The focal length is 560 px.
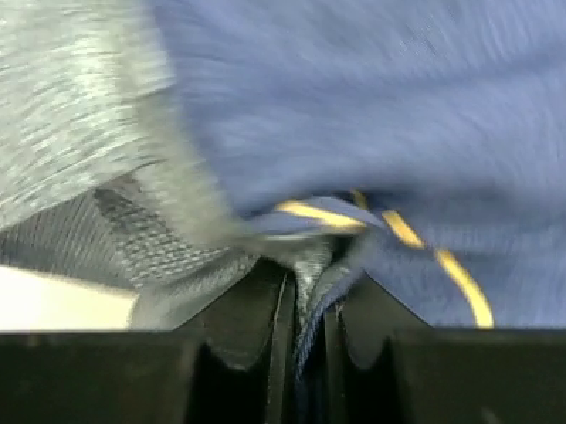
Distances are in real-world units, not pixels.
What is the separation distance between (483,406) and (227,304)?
0.066 m

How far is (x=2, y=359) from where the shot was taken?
0.034 meters

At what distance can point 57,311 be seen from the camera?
350 millimetres

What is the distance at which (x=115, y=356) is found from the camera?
0.034 m

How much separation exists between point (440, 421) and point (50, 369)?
24mm

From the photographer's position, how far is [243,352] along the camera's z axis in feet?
0.233

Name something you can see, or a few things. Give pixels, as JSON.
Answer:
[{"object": "grey-blue reverse", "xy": [58, 108]}]

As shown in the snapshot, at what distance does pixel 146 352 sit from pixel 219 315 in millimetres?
50

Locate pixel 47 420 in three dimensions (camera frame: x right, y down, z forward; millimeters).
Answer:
(-13, 11, 32)

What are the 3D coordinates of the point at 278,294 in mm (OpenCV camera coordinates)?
(0, 14, 100)

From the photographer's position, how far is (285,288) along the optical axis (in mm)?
104

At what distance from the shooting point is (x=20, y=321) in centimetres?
34.6

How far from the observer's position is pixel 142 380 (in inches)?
1.48

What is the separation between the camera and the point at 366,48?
165 mm
